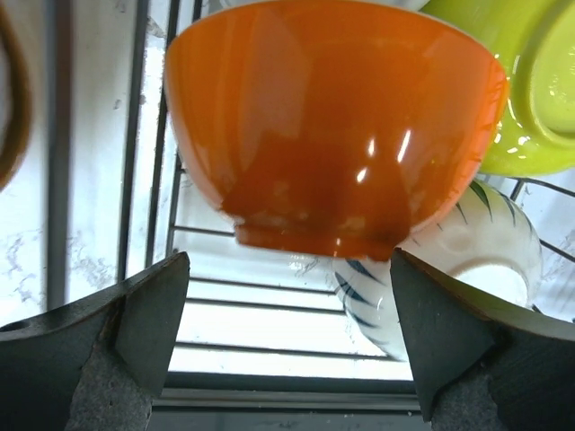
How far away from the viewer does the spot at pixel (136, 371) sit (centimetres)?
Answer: Its depth is about 10.0 centimetres.
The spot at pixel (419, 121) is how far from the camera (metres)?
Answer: 0.093 metres.
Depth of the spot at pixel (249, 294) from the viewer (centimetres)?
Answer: It's 23.4 centimetres away.
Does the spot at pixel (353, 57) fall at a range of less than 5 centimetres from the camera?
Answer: no
